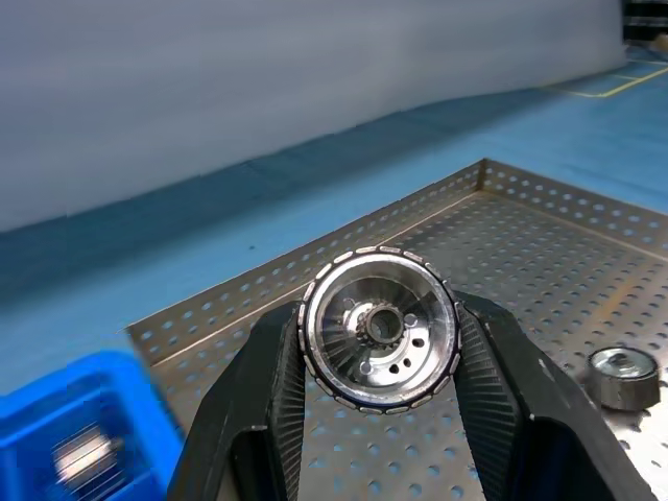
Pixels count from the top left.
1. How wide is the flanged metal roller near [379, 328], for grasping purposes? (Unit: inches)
around 1.3 in
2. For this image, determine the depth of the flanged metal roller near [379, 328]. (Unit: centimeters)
around 9.2 cm
